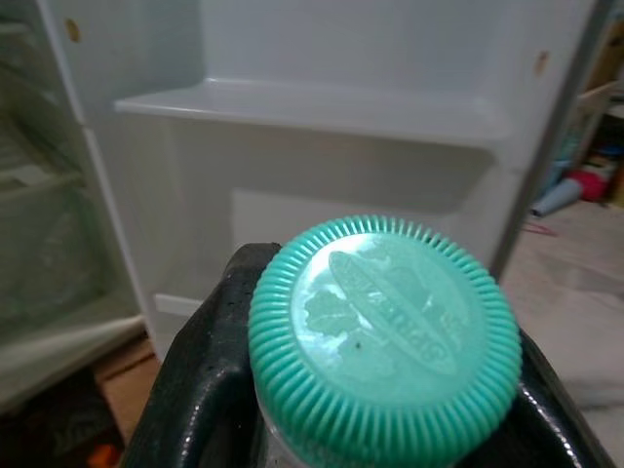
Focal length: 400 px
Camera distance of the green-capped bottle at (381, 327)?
6 cm
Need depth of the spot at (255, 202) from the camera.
43 cm
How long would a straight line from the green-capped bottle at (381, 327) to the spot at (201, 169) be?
39 cm
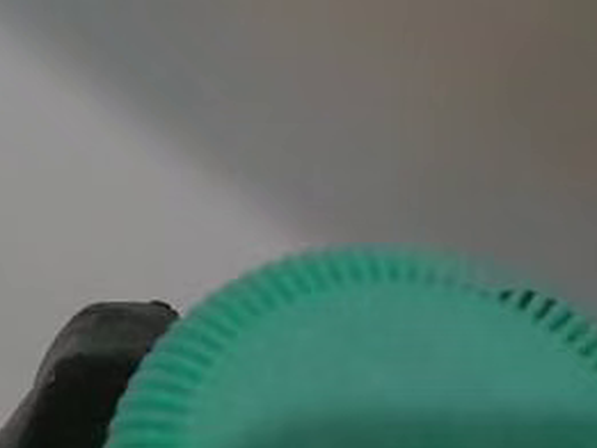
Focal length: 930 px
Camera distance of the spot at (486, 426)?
6 cm
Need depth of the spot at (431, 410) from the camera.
6 cm
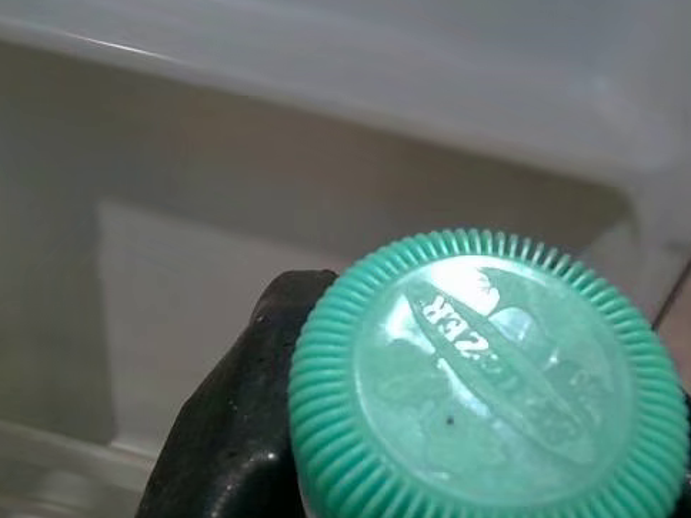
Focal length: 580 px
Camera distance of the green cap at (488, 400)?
6 cm
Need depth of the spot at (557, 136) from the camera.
18 cm
